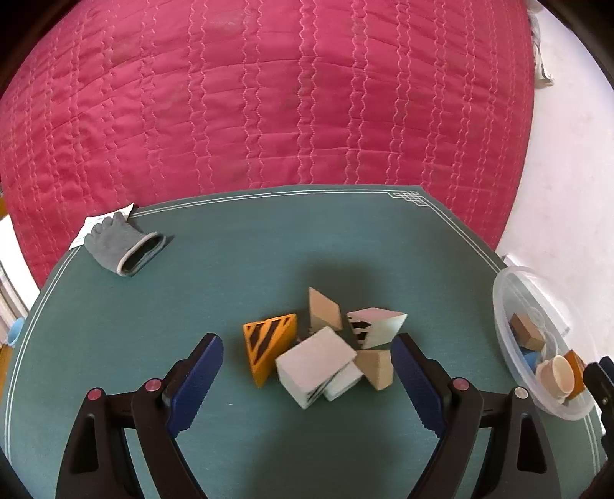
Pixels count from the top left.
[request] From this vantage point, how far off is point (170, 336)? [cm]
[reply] Looks like 18.4 centimeters.
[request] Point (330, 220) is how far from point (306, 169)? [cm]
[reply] Around 15.5 centimeters.
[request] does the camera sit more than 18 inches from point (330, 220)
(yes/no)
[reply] No
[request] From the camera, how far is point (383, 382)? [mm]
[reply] I'd say 146 millimeters.
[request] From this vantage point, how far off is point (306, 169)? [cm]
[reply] Point (306, 169) sits about 43.3 centimeters away.
